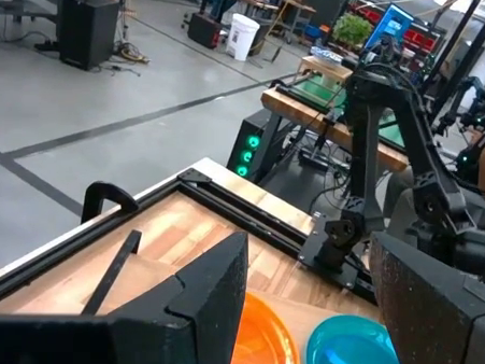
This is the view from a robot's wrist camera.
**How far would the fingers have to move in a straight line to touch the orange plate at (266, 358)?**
It measures 27.8 cm.

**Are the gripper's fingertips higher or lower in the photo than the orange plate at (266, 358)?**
The gripper's fingertips are higher in the photo.

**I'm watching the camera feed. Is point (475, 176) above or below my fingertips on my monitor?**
Point (475, 176) appears above the fingertips in the image.

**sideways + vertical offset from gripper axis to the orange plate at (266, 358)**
It's 2.6 cm left and 22.0 cm down.

